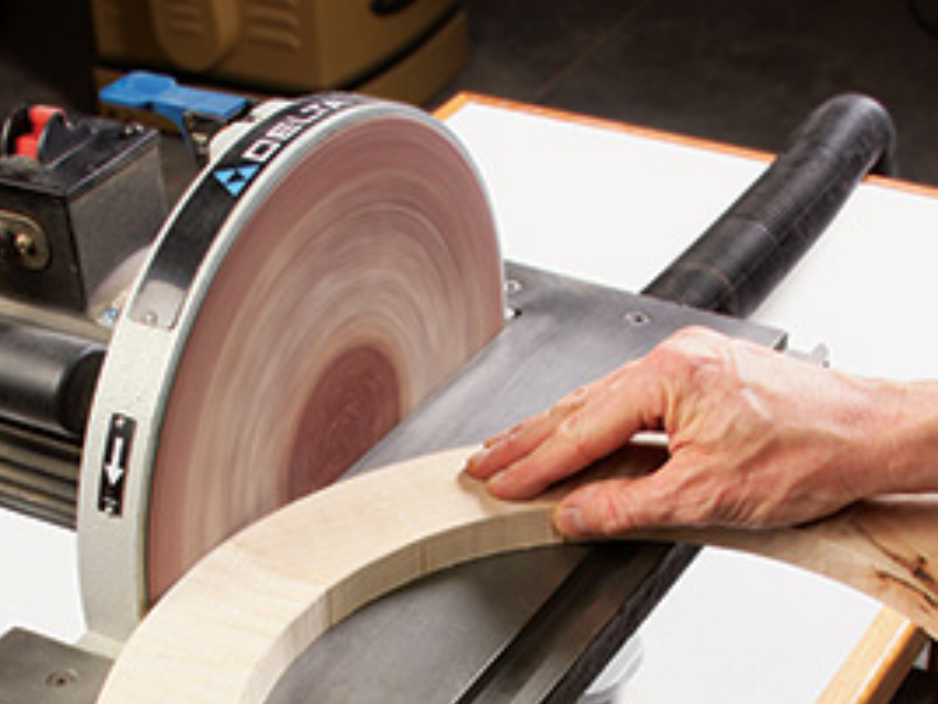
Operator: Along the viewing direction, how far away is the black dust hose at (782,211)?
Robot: Approximately 5.4 feet.
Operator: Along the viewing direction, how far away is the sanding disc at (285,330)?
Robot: Approximately 4.2 feet.
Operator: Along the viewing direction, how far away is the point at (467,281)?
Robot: Approximately 4.6 feet.
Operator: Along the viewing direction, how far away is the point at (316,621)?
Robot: Approximately 4.0 feet.
